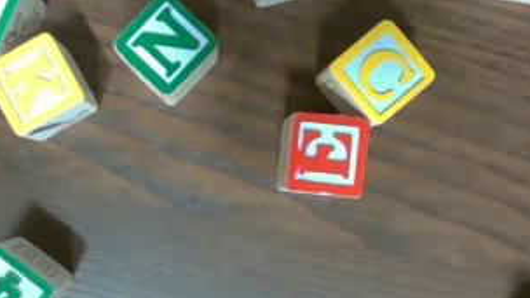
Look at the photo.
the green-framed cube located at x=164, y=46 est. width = 3.3 centimeters
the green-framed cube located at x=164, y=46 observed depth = 21.3 centimeters
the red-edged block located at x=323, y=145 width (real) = 3.1 centimeters
